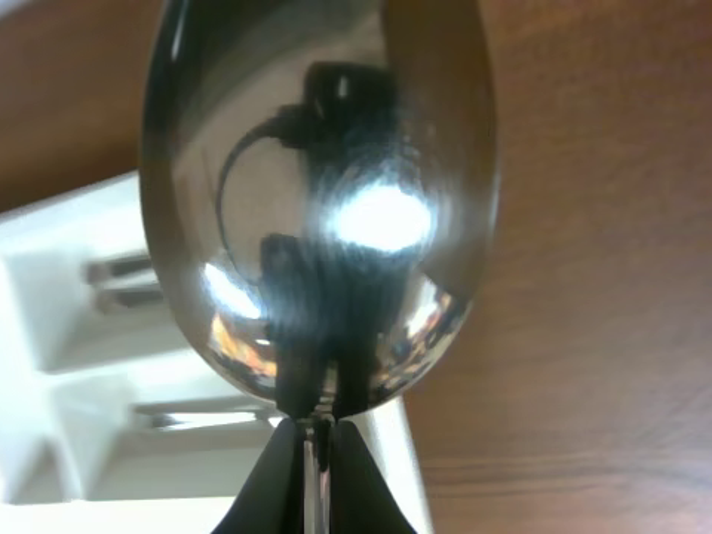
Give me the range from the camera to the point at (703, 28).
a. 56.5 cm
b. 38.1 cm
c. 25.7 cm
c. 25.7 cm
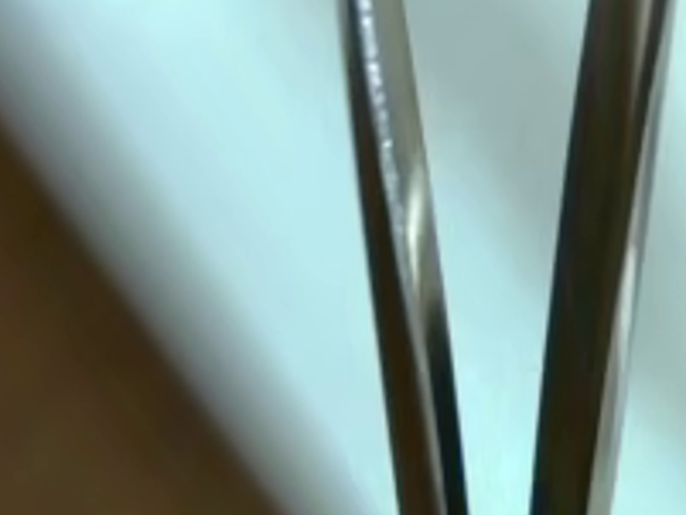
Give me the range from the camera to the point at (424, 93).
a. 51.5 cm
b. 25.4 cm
b. 25.4 cm
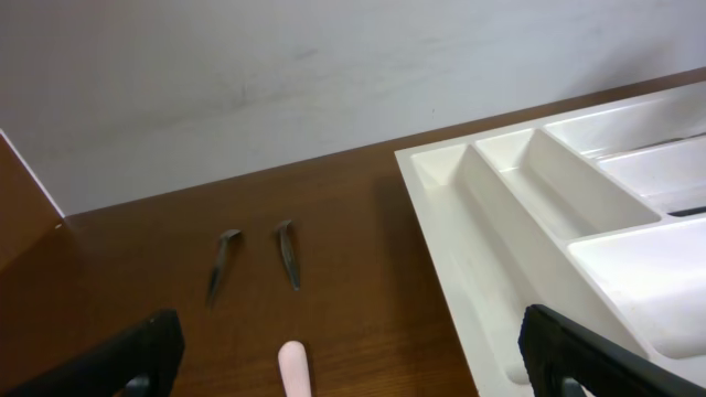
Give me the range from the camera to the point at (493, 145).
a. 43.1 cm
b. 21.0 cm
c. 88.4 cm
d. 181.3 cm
a. 43.1 cm
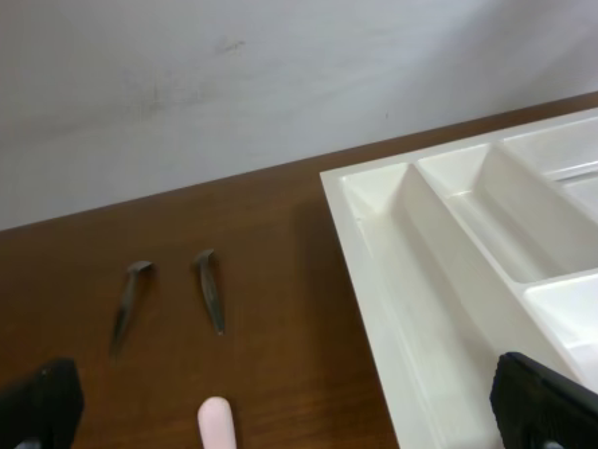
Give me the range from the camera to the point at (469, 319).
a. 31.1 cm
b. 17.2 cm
a. 31.1 cm
